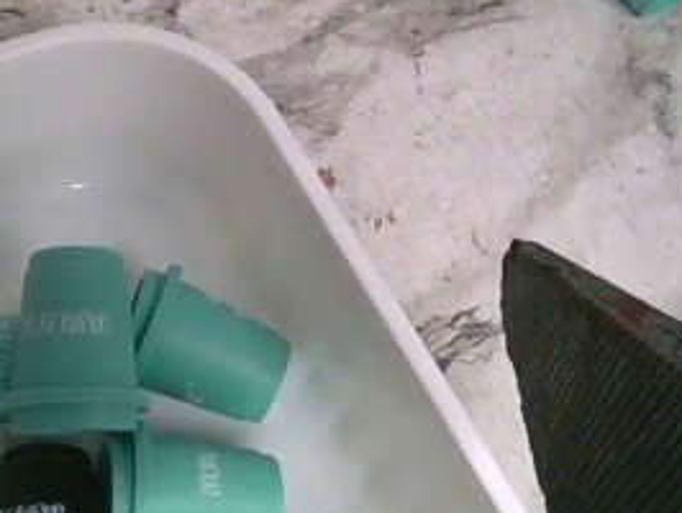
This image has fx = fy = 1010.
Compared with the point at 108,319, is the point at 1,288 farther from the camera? Yes.
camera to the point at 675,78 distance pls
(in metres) 0.365
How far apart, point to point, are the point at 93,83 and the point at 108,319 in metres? 0.070
